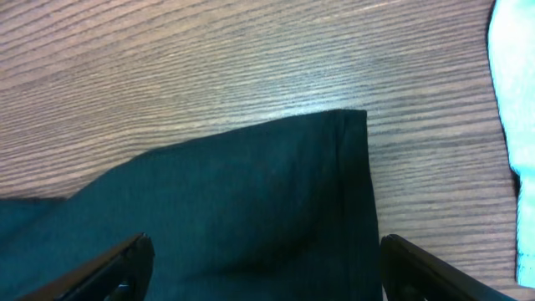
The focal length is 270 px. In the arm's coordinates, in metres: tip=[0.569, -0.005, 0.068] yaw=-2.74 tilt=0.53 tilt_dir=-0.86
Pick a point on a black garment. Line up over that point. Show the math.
Black garment: pixel (247, 199)
Spot straight below the gripper: (284, 216)
Gap right in the image: about -0.022 m
Gap up in the image: about 0.008 m
Image right, in the arm's axes = (cos(yaw), sin(yaw)) = (cos(-2.74), sin(-2.74)) = (-0.920, -0.391)
Image up, in the arm's axes = (-sin(yaw), cos(yaw)) = (0.391, -0.920)
Move = gap right * image right + gap up * image up = -0.022 * (-0.920, -0.391) + 0.008 * (0.391, -0.920) = (0.023, 0.001) m
Target = tip + move = (0.569, -0.005) + (0.023, 0.001) = (0.592, -0.004) m
Length of the move = sqrt(0.023^2 + 0.001^2) = 0.023 m
Lined up before the move (within 0.02 m)? 0.023 >= 0.02, so no
